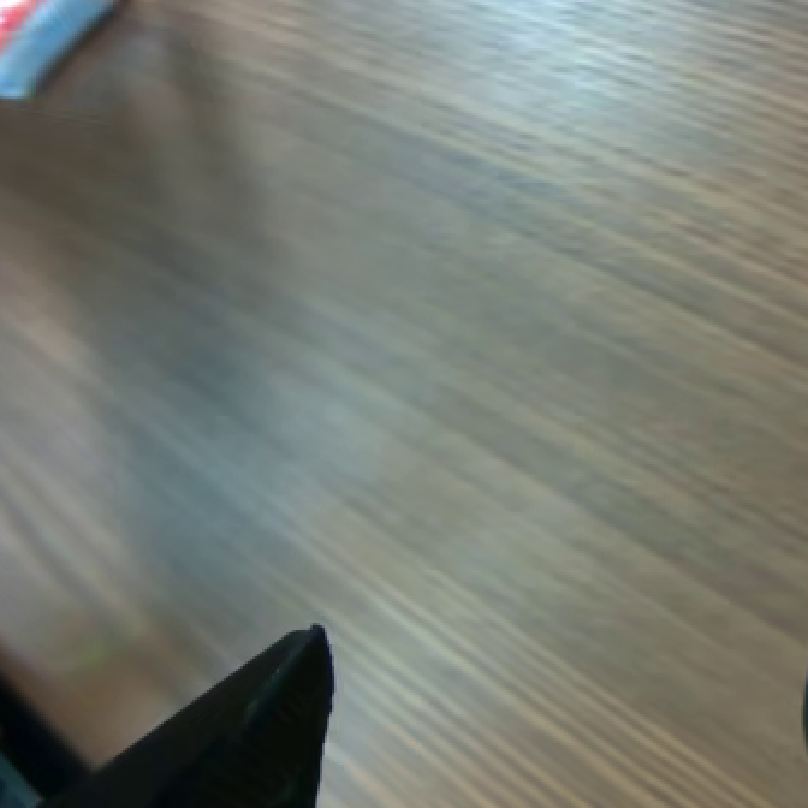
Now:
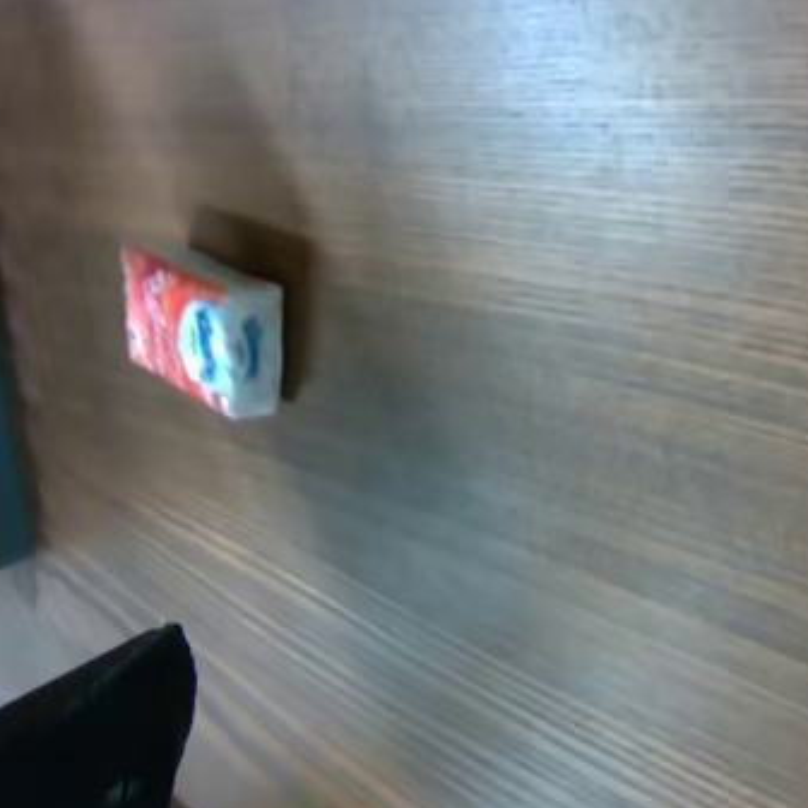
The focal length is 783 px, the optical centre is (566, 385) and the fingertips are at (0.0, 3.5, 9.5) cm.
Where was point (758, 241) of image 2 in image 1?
[732, 122]
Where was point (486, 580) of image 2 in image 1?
[355, 428]
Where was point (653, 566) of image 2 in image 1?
[537, 443]
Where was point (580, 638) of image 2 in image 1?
[445, 504]
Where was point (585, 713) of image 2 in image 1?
[435, 580]
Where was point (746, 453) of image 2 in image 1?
[663, 344]
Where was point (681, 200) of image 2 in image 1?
[661, 59]
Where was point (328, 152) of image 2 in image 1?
out of view
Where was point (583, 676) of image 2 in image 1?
[440, 544]
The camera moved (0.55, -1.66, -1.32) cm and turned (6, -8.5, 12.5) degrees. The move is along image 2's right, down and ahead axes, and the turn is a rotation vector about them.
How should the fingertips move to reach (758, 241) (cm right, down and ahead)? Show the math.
In image 1: (732, 122)
Lens distortion: small
With the camera's turn undone = (732, 122) rotated by (-6, 8.5, -12.5) degrees = (796, 160)
Disparity in y = 160 − 241 = -81 px
Pixels from centre = 160 − 385 = -225 px
Depth = (focal length × move down − pixels from centre × move ahead) ÷ disparity = (783 × (-1.66) − (-225) × (-1.32)) ÷ (-81) = (-1299.78 − 297) ÷ (-81) = -1596.78 ÷ (-81) = 19.7 cm
Right of the camera = (x − centre x) × depth ÷ focal length = (758 − 566) × 19.7 ÷ 783 = 4.8 cm
Down from the camera = (y − centre y) × depth ÷ focal length = (241 − 385) × 19.7 ÷ 783 = -3.6 cm
From the fingertips = (right, down, depth) − fingertips = (4.8, -3.6, 19.7) − (0.0, 3.5, 9.5) = (4.8, -7.1, 10.2) cm
Between the fingers? no
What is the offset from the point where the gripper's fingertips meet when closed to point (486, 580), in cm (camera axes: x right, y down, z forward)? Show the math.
In image 1: (355, 428)
Lens distortion: small
With the camera's turn undone = (355, 428) rotated by (-6, 8.5, -12.5) degrees = (496, 540)
Disparity in y = 540 − 580 = -40 px
Pixels from centre = 540 − 385 = 155 px
Depth = (focal length × move down − pixels from centre × move ahead) ÷ disparity = (783 × (-1.66) − 155 × (-1.32)) ÷ (-40) = (-1299.78 − (-204.6)) ÷ (-40) = -1095.18 ÷ (-40) = 27.4 cm
Right of the camera = (x − centre x) × depth ÷ focal length = (486 − 566) × 27.4 ÷ 783 = -2.8 cm
Down from the camera = (y − centre y) × depth ÷ focal length = (580 − 385) × 27.4 ÷ 783 = 6.8 cm
From the fingertips = (right, down, depth) − fingertips = (-2.8, 6.8, 27.4) − (0.0, 3.5, 9.5) = (-2.8, 3.3, 17.9) cm
Between the fingers? no
